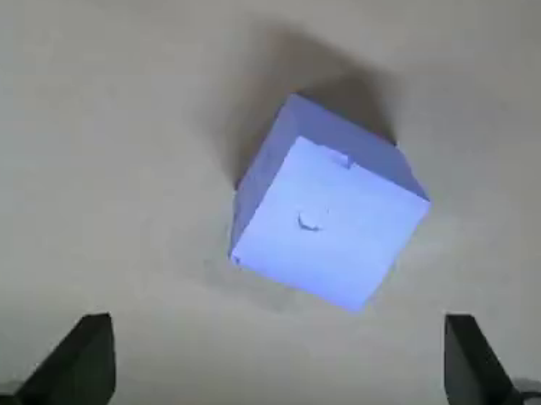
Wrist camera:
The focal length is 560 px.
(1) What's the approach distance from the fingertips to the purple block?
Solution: 6.1 centimeters
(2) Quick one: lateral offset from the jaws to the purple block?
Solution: 1.4 centimeters to the right
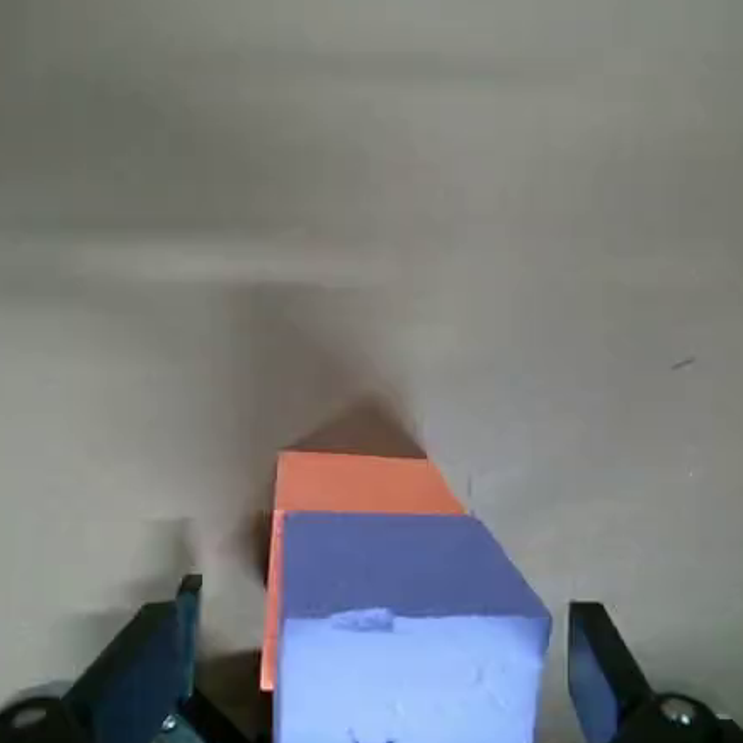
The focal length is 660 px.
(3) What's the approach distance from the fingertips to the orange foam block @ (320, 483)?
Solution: 6.5 centimeters
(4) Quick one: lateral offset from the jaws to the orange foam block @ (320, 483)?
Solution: 2.3 centimeters to the left
